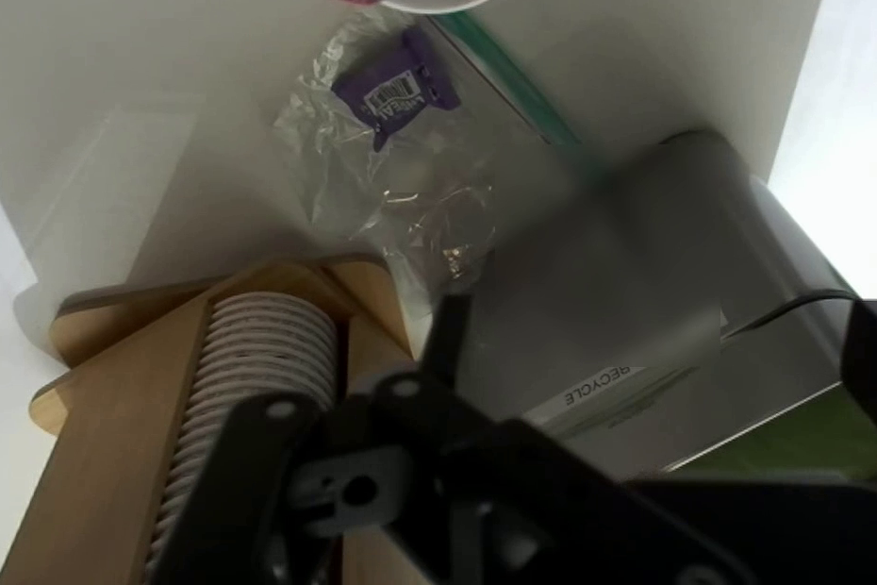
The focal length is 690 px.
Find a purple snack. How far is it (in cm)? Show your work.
Pixel: (403, 86)
Opposite edges: (359, 119), (441, 61)
Span in the image = sqrt((441 - 359)^2 + (119 - 61)^2) = 100 px
Physical span ≈ 5.7 cm
Distance from the camera = focal length * physical span / span in the image = 690 * 5.7 / 100 = 39.3 cm
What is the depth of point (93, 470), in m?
0.35
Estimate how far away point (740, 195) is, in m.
0.39
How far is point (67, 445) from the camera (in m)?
0.38
